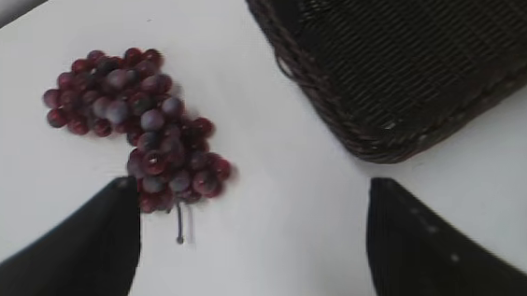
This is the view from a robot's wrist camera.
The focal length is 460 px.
Is the fingertip distance to the basket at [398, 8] shorter than 800 mm? Write 1 for yes and 0 for no. -> 1
